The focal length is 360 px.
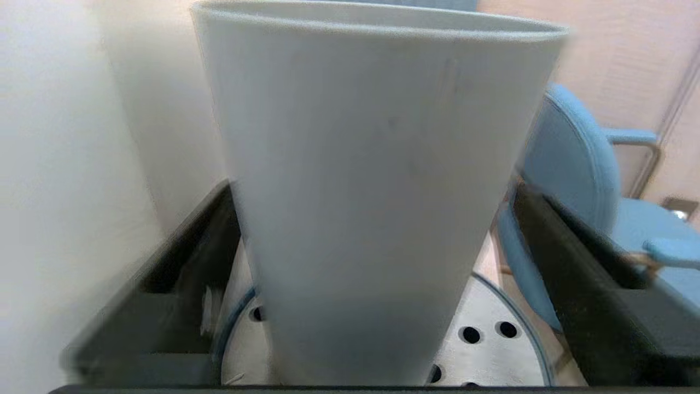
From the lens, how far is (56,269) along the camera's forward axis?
0.273 feet

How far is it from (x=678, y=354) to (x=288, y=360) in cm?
9.2

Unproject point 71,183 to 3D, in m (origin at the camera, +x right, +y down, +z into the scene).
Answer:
(-0.062, -0.004, 0.079)

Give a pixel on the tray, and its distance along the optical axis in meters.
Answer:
[493, 340], 0.137 meters

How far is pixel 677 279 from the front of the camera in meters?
0.712

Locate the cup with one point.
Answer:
(378, 181)

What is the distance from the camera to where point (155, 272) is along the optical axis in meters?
0.085

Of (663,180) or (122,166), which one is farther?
(663,180)

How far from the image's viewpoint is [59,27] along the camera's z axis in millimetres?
69

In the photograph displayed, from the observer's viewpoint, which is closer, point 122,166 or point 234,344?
point 122,166

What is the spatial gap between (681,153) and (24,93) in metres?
1.357

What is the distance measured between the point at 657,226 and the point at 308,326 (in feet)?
3.684

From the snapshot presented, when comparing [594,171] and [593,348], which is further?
[594,171]

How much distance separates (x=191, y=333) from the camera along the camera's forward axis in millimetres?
80

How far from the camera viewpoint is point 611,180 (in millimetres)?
485

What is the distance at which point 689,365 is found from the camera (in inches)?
2.43

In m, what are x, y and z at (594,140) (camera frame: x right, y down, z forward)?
(0.339, -0.087, 0.485)

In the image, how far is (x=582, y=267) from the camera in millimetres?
85

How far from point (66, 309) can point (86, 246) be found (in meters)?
0.017
